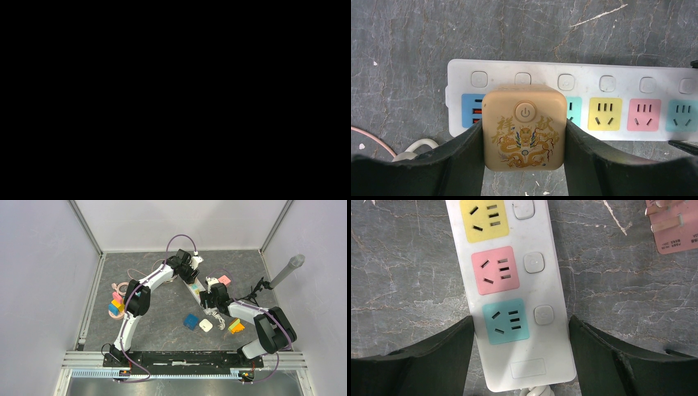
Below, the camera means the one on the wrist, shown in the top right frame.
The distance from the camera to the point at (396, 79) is 0.195 m.
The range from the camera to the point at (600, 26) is 0.197 m.
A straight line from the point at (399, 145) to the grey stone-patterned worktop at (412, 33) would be 0.129 m long.
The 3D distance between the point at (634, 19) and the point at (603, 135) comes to 0.135 m.
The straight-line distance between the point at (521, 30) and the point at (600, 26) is 0.089 m.
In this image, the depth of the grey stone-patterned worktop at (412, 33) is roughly 0.190 m.
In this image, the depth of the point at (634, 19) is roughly 0.197 m.
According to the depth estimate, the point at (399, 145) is 0.205 m from the camera.
